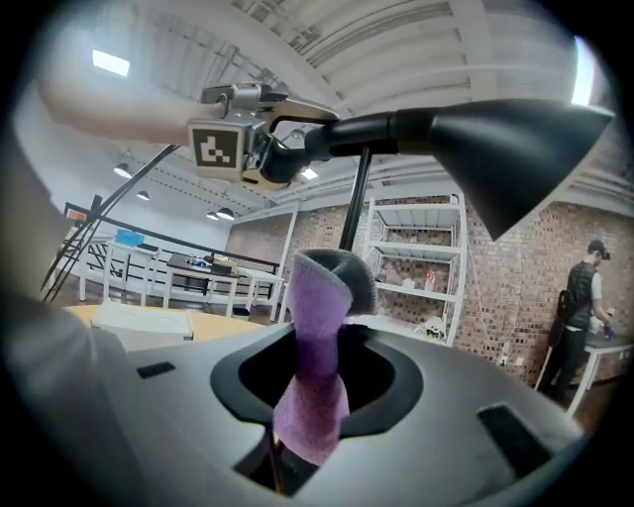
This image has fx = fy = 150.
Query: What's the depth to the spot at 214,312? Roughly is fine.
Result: That's 196 cm.
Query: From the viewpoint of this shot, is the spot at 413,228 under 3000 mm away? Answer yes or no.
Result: yes
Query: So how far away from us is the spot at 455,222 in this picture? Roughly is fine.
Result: Depth: 134 cm.
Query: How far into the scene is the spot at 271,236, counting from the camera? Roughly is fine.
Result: 409 cm or so.
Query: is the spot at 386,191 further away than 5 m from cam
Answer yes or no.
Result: no
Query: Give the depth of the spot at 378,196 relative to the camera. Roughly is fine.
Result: Roughly 232 cm.
